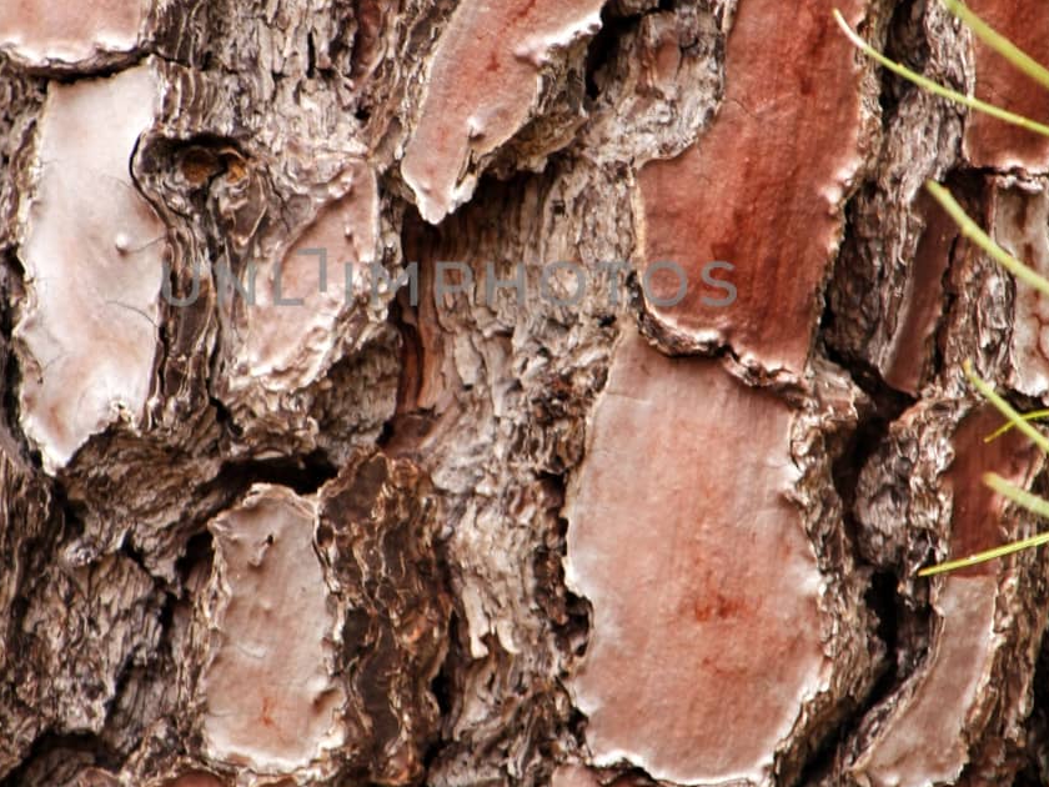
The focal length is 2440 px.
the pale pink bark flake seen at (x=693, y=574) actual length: 3.2 inches.
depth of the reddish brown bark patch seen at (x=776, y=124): 18.0 inches.
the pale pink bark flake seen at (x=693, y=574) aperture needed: 1.8 inches.
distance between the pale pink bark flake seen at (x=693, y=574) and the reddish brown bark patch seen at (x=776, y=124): 3.4 inches.
